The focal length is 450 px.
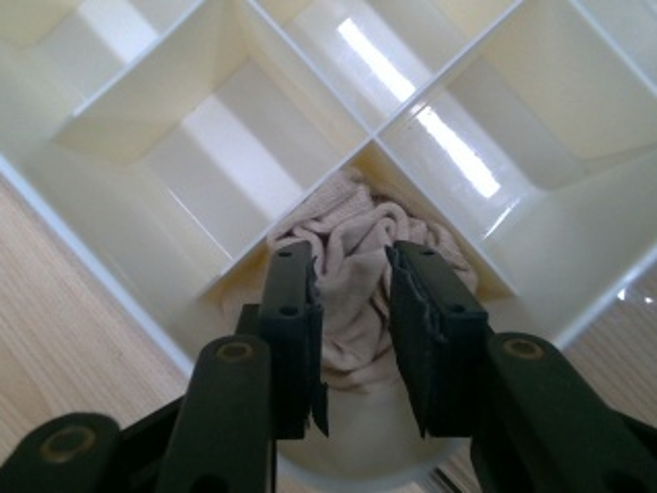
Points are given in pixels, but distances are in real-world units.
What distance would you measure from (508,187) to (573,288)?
73 mm

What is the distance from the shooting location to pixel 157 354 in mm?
166

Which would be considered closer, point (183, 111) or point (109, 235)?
point (109, 235)

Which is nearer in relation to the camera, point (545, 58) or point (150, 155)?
point (545, 58)

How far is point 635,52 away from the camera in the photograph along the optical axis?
0.166 m

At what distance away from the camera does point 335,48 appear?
16.5 centimetres

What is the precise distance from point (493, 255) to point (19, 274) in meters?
0.176

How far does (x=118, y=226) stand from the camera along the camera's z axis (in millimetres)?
113

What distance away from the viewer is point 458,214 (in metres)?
0.166

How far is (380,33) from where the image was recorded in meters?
0.165

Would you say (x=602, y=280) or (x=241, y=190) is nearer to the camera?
(x=602, y=280)

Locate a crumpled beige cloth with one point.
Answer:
(362, 263)

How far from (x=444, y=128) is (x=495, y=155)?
0.021m

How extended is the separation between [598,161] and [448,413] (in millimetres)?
124

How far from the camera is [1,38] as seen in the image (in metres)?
0.149

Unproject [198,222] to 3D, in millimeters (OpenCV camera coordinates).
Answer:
(-48, -9, 164)

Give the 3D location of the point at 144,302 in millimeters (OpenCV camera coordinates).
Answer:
(-38, 12, 90)

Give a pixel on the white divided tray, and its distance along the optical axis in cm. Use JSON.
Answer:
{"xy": [83, 241], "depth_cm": 8.8}

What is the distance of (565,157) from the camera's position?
166 millimetres
